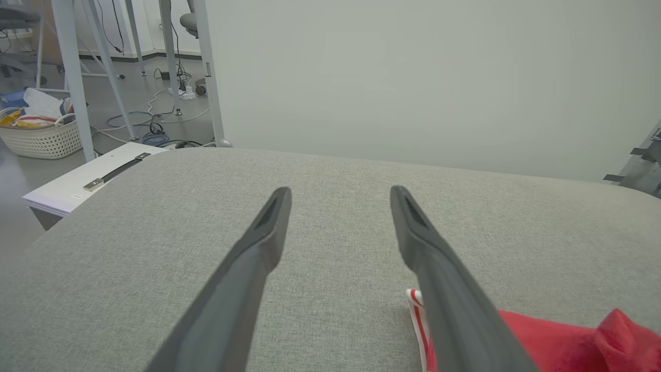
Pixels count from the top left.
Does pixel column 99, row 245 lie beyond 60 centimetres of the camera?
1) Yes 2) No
2
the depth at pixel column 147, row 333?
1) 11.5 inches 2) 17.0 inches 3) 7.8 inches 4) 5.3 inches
3
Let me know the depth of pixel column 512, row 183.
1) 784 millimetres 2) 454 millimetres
2
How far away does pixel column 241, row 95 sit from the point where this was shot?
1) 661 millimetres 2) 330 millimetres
1
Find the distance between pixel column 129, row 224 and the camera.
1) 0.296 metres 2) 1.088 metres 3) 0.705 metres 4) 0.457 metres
1
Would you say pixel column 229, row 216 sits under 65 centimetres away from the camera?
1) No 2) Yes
2
